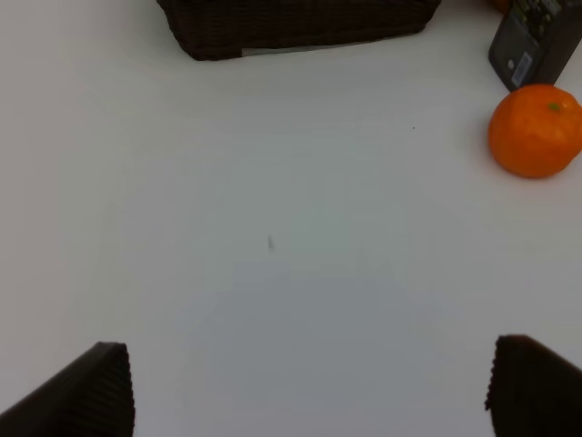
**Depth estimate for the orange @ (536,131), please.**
Roughly 42.9 centimetres.

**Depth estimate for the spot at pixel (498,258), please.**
Roughly 42.3 centimetres.

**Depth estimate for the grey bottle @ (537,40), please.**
Roughly 45.2 centimetres.

